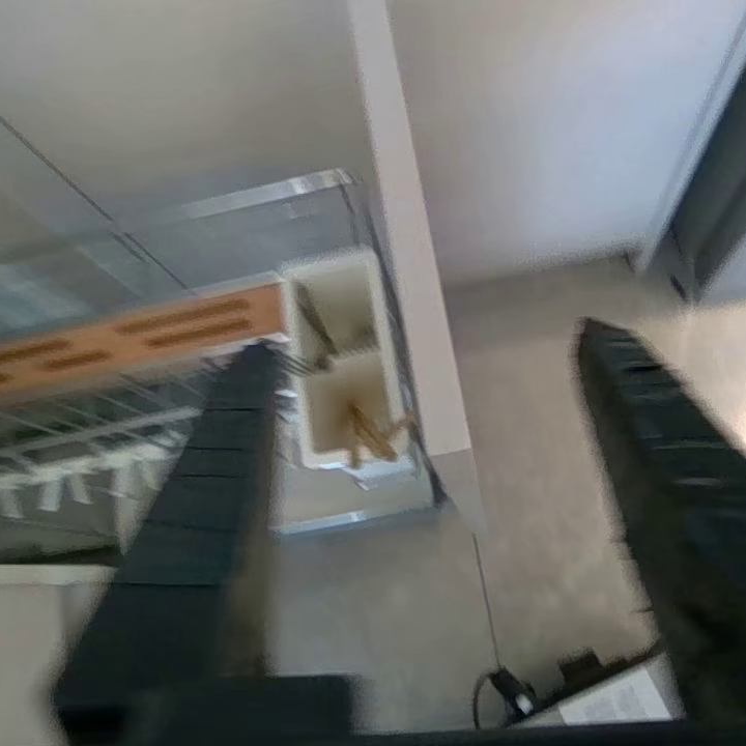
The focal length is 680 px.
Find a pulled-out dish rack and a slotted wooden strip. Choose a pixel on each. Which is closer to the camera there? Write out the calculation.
Pulled-out dish rack: at (133, 434), depth ≈ 61.4 cm
Slotted wooden strip: at (90, 347), depth ≈ 54.4 cm
Compare the depths: 54.4 < 61.4
Answer: slotted wooden strip
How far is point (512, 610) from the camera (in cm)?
95.1
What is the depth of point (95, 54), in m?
0.514
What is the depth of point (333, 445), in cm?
48.5
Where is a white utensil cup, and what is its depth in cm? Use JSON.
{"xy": [345, 383], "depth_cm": 49.5}
